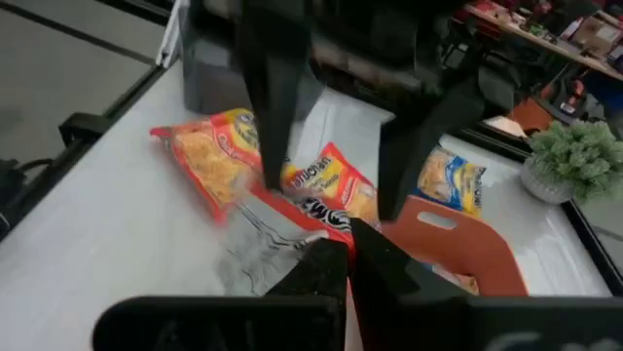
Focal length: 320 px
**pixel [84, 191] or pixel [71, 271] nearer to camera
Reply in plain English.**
Pixel [71, 271] is closest.

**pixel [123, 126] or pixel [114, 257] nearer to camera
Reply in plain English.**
Pixel [114, 257] is closest.

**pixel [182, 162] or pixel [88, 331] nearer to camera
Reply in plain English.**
Pixel [88, 331] is closest.

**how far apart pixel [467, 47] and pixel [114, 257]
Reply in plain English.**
Straight line: 280 cm.

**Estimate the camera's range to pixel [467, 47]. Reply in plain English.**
It's 244 cm away.

